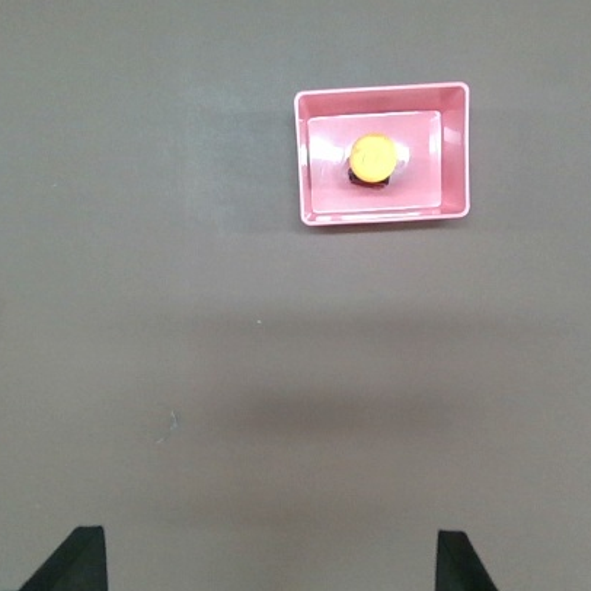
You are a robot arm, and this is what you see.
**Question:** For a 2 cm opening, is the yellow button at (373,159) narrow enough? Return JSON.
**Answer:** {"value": false}

